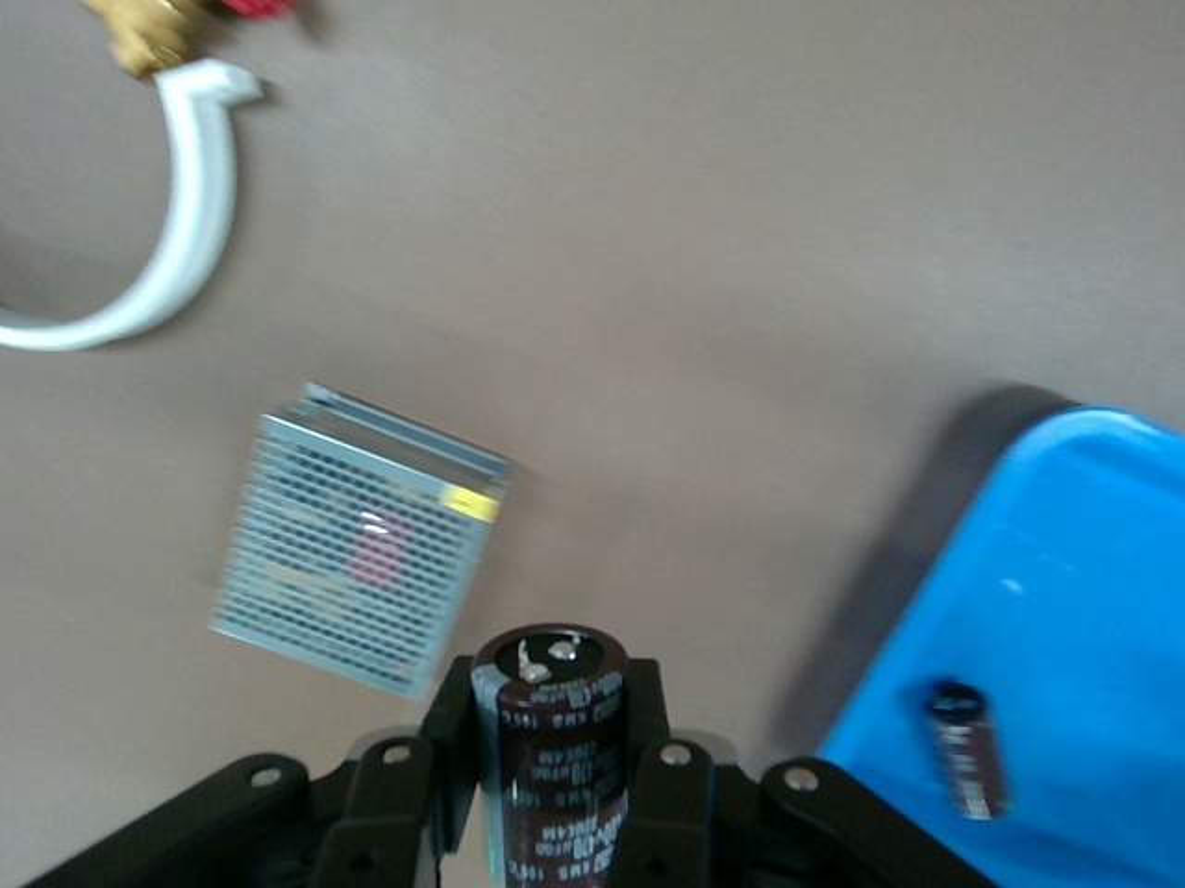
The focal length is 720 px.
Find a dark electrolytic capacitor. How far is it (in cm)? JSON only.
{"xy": [960, 720], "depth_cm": 34.2}
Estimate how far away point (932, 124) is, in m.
0.286
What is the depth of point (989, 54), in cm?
27.8
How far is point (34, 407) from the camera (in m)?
0.334
